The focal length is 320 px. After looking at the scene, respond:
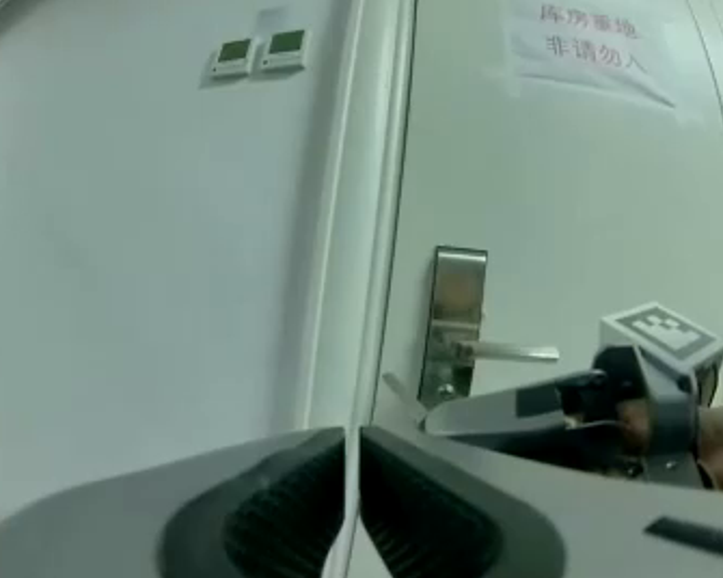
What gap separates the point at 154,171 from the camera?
1.939 feet

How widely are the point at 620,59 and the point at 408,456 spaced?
28.75 inches

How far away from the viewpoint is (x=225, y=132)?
56.6 centimetres

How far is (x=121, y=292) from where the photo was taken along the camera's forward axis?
1.927ft

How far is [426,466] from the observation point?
3.13 inches

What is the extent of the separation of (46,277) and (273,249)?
0.67m

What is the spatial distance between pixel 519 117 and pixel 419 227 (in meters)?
0.25

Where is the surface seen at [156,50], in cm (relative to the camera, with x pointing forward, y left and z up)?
(62.2, 52.1, 60.8)

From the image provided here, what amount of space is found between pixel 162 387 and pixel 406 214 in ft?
1.81

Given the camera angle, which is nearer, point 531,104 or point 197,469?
point 197,469

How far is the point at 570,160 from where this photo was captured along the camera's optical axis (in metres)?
0.45

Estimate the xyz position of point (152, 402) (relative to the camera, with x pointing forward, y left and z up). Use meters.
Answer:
(0.561, 0.412, -0.230)

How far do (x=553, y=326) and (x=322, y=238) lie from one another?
0.38 m

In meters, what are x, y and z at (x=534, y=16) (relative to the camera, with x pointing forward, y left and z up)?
(0.453, -0.327, 0.500)

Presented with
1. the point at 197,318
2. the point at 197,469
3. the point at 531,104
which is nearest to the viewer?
the point at 197,469

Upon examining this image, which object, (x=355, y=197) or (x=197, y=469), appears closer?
(x=197, y=469)

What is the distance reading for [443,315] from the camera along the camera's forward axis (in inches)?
18.77

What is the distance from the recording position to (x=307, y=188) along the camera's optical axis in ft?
1.73

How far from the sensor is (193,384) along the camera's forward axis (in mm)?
547

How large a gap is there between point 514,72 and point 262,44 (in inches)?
19.88

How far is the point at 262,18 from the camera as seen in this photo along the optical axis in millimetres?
569

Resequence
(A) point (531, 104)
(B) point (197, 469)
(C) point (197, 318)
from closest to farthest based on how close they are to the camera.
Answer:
1. (B) point (197, 469)
2. (A) point (531, 104)
3. (C) point (197, 318)

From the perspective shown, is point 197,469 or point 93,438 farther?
point 93,438
